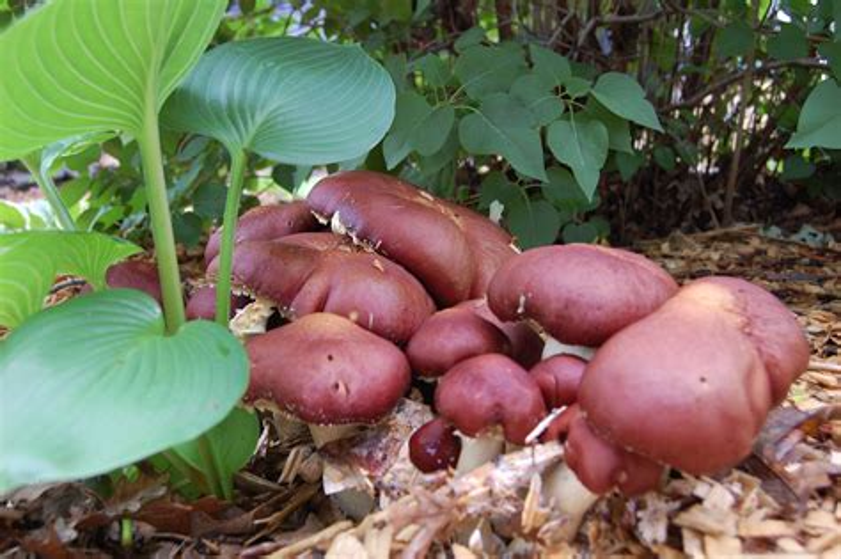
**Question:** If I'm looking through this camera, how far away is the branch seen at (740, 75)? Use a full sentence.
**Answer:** Measured from the camera, the branch seen at (740, 75) is 995 millimeters away.

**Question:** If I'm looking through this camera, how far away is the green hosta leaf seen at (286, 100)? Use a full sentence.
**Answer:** Measured from the camera, the green hosta leaf seen at (286, 100) is 682 millimeters away.

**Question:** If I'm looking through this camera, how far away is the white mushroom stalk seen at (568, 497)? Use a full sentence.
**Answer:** Measured from the camera, the white mushroom stalk seen at (568, 497) is 582 millimeters away.

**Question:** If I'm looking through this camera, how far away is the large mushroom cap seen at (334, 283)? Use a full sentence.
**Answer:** Measured from the camera, the large mushroom cap seen at (334, 283) is 658 millimeters away.

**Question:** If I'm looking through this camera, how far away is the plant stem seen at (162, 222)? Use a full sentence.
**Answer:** Measured from the camera, the plant stem seen at (162, 222) is 634 millimeters away.

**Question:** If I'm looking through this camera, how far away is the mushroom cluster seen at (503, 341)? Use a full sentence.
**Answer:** Measured from the camera, the mushroom cluster seen at (503, 341) is 636 millimeters away.

